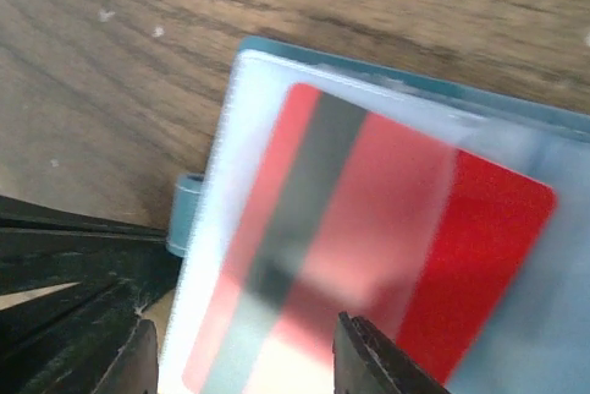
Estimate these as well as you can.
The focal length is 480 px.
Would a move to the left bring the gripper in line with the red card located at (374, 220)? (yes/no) no
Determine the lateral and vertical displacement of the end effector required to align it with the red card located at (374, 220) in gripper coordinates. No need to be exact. 3 cm right, then 2 cm up.
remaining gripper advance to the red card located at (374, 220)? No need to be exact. 1 cm forward.
